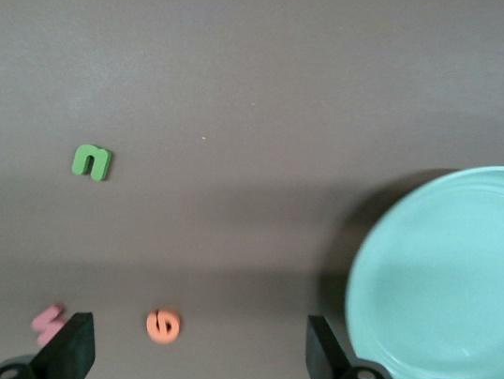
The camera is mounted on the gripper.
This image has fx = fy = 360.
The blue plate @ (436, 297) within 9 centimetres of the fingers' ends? nope
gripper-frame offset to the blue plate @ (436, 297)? right: 17.8 centimetres, then down: 3.9 centimetres, then forward: 11.7 centimetres
